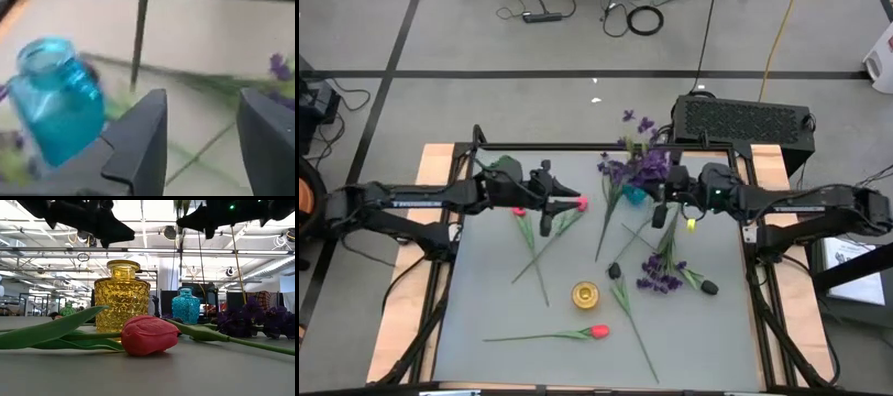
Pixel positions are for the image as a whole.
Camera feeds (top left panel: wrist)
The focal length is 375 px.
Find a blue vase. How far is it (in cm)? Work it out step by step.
Location: (57, 98)
Endpoints: (20, 119), (92, 76)
Size in the image = √((92 - 20)² + (119 - 76)²) = 84 px
Physical size ≈ 6.9 cm
Distance from the camera = focal length · physical size / size in the image = 375 · 6.9 / 84 = 30.8 cm
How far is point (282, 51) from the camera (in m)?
0.50
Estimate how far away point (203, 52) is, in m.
0.50
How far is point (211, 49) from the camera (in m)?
0.50
